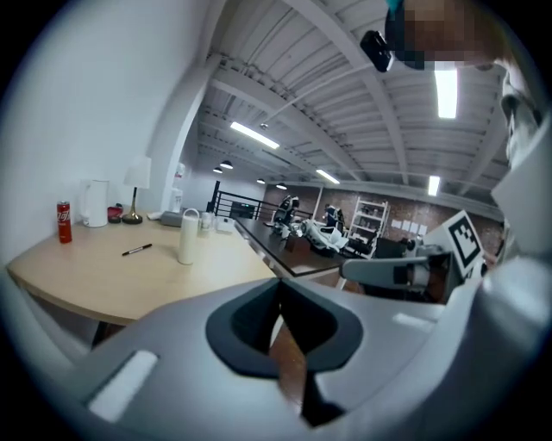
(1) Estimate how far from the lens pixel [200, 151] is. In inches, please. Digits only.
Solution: 178.5
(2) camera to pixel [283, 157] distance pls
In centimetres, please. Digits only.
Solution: 421.6
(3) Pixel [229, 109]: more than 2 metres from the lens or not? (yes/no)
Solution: yes
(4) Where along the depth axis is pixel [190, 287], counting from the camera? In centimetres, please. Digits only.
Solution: 31.8
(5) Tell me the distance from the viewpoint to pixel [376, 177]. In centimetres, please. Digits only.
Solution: 385.1
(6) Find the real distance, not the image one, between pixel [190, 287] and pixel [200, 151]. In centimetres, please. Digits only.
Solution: 582.6
